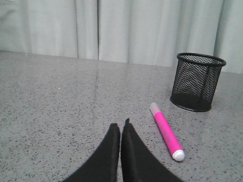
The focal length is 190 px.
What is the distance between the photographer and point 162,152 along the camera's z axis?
245 mm

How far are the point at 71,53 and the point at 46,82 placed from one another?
0.240m

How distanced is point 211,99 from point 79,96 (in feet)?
0.841

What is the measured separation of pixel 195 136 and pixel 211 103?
0.111 meters

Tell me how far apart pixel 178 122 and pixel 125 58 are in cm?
38.2

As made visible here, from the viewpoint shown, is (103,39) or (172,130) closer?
(172,130)

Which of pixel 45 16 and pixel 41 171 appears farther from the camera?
pixel 45 16

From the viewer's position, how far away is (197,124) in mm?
314

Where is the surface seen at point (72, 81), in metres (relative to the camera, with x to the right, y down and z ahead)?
(-0.119, -0.005, 0.449)

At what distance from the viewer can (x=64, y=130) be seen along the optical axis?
27.1cm

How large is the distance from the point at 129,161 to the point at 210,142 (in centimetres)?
24.1

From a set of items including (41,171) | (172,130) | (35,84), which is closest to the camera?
(41,171)

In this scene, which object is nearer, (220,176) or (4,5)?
(220,176)

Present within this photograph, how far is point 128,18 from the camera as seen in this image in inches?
24.34

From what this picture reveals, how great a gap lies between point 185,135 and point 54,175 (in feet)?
0.618

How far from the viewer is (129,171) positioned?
70 mm

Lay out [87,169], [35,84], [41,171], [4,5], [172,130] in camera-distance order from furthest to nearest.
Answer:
[4,5], [35,84], [172,130], [41,171], [87,169]

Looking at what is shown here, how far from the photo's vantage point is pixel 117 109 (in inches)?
13.36

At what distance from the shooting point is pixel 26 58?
590mm

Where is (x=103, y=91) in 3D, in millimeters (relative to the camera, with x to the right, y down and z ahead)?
(-40, 18, 409)

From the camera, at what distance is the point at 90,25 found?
23.99 inches

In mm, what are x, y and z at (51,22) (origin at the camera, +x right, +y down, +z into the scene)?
(-230, -198, 616)

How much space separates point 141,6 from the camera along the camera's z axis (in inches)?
24.48
